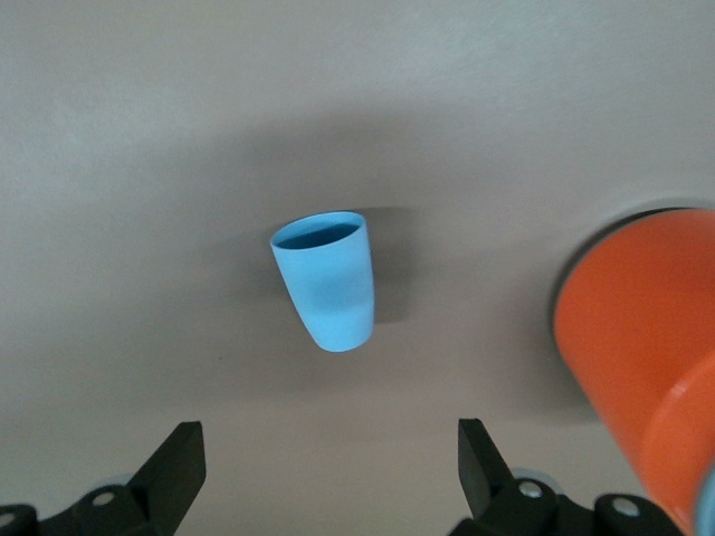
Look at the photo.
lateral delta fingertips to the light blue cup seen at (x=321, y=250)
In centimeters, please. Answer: left: 1.6
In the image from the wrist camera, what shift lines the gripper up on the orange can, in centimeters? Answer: right: 19.1 and up: 2.0
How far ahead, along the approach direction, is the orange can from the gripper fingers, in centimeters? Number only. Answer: 11.8
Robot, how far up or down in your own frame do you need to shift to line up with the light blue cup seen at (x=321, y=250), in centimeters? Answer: up: 5.5
